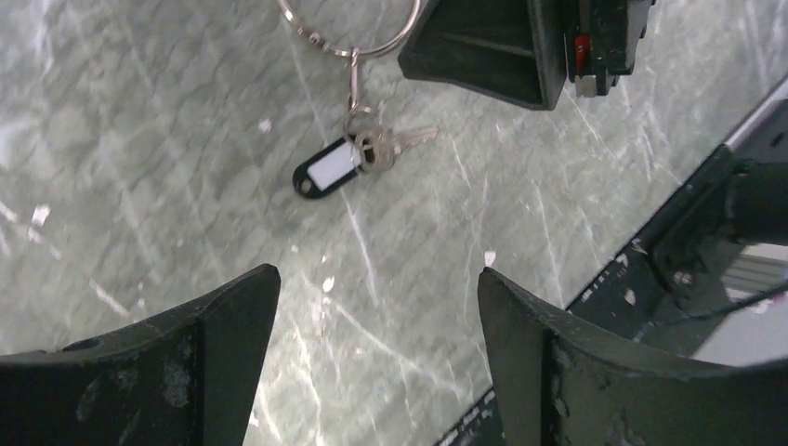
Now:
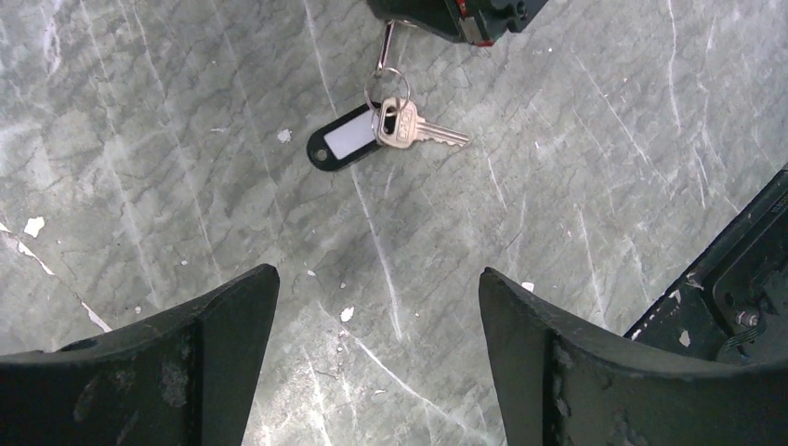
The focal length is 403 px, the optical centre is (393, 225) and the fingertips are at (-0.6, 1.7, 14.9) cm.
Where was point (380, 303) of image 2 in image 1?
[358, 273]
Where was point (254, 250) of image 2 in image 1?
[242, 229]
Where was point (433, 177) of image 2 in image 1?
[403, 160]
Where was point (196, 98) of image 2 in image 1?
[182, 93]
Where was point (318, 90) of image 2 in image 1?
[294, 82]
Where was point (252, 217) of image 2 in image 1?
[239, 201]
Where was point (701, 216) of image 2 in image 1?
[646, 188]
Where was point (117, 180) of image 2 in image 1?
[113, 170]
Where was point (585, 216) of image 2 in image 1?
[542, 191]
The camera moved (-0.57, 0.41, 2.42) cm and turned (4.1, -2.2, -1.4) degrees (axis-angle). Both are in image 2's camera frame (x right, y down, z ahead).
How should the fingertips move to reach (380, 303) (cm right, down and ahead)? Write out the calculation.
In image 1: (358, 273)
Lens distortion: small
Corrected for the turn = (358, 273) rotated by (-4.1, 2.2, 1.4) degrees = (372, 302)
Shift in x = 372 - 380 = -8 px, too small to triangulate
Estimated depth: about 21.2 cm
Right of the camera = (x - centre x) * depth / focal length = (380 - 393) * 21.2 / 403 = -0.7 cm
Down from the camera = (y - centre y) * depth / focal length = (303 - 225) * 21.2 / 403 = 4.1 cm
Offset = (right, down, depth) - fingertips = (-0.7, 4.1, 21.2) - (-0.6, 1.7, 14.9) = (-0.1, 2.4, 6.3) cm
Between the fingers? no
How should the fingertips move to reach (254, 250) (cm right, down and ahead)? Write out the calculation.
In image 1: (242, 229)
Lens distortion: small
Corrected for the turn = (242, 229) rotated by (-4.1, 2.2, 1.4) degrees = (259, 254)
Shift in x = 259 - 254 = 5 px, too small to triangulate
Estimated depth: about 19.3 cm
Right of the camera = (x - centre x) * depth / focal length = (254 - 393) * 19.3 / 403 = -6.7 cm
Down from the camera = (y - centre y) * depth / focal length = (250 - 225) * 19.3 / 403 = 1.2 cm
Offset = (right, down, depth) - fingertips = (-6.7, 1.2, 19.3) - (-0.6, 1.7, 14.9) = (-6.1, -0.5, 4.4) cm
Between the fingers? no
